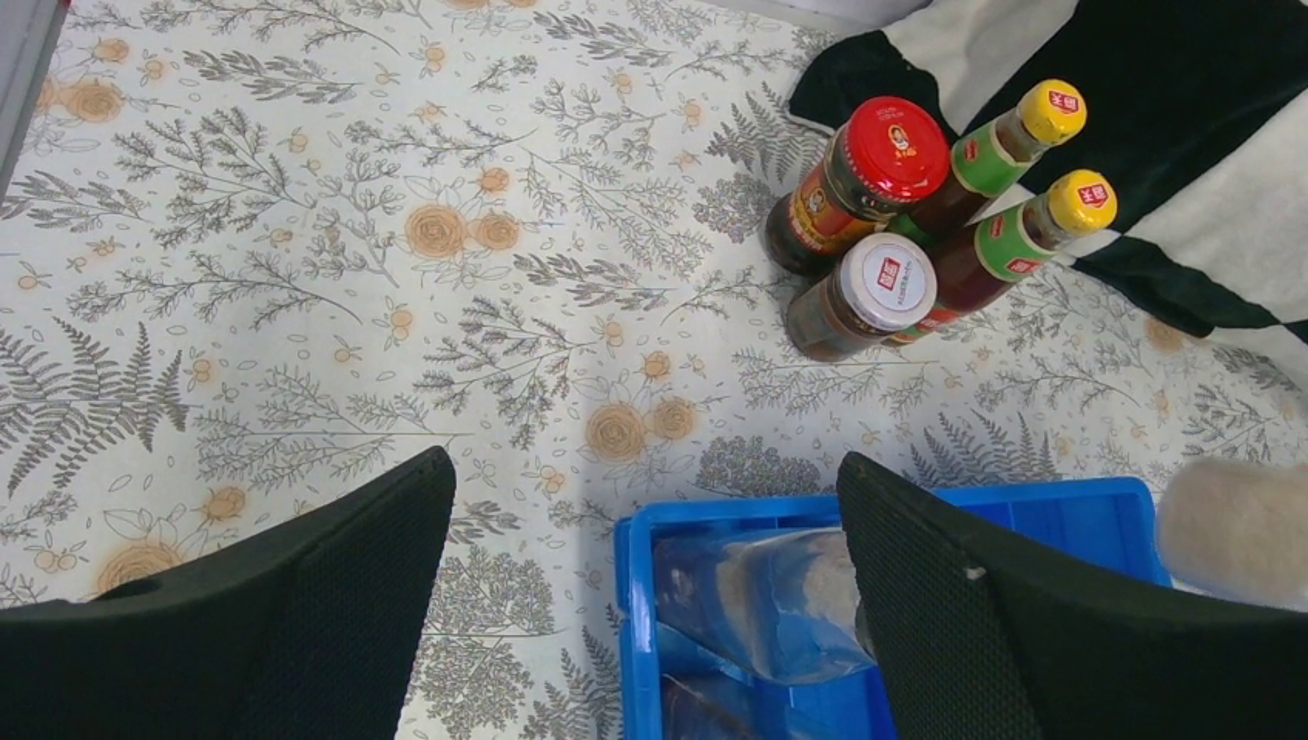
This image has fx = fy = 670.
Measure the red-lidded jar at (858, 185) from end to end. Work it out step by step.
Actual size ≈ 13.9 cm
Edge pixels: (780, 264), (929, 116)
Size in pixels = √((929 - 780)² + (264 - 116)²) = 210 px
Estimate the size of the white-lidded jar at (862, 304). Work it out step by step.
Actual size ≈ 10.5 cm
Edge pixels: (805, 355), (922, 252)
Size in pixels = √((922 - 805)² + (355 - 252)²) = 156 px
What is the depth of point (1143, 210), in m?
0.472
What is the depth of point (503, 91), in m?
0.483
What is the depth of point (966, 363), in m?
0.521
